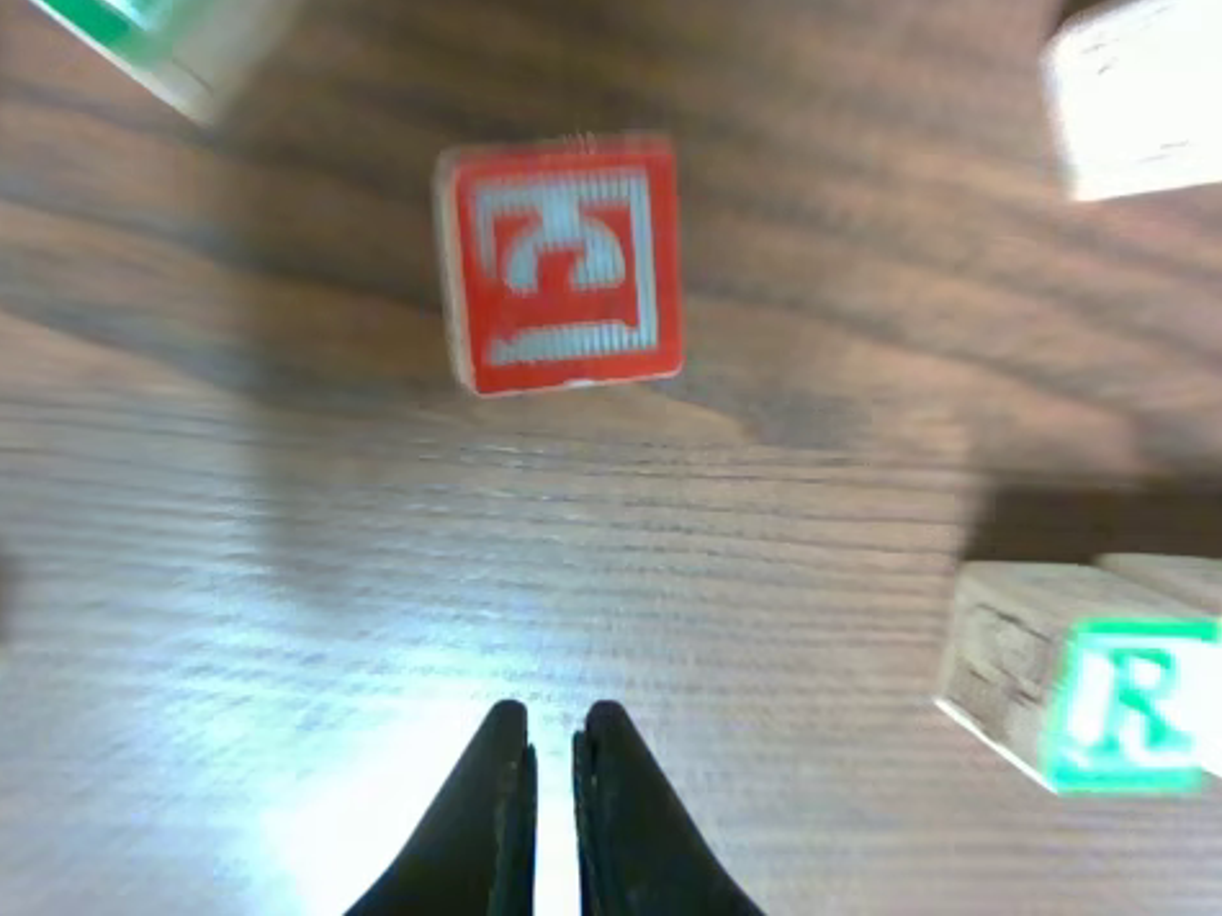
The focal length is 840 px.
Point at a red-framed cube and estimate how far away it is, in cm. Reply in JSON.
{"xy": [556, 209], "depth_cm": 10.6}
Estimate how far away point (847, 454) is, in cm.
15.2
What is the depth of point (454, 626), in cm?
14.5
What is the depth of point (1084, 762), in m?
0.135
